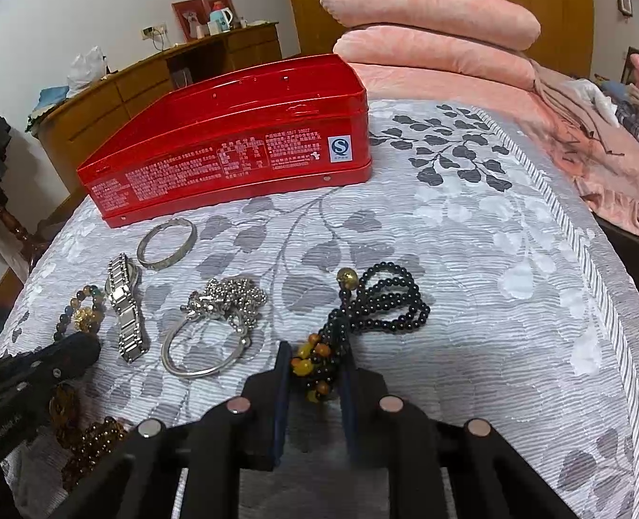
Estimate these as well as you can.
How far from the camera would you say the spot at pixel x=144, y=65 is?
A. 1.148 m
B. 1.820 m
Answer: A.
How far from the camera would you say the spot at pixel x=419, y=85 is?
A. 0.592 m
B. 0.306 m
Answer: A.
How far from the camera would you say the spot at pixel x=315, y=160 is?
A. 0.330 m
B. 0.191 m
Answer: B.
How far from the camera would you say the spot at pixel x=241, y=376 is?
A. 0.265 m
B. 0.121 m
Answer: B.
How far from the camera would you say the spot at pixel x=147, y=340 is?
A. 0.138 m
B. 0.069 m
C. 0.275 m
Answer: A.
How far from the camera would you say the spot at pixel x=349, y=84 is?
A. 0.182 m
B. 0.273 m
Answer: B.
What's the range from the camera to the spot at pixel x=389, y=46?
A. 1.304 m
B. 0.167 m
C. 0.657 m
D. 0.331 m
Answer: C.
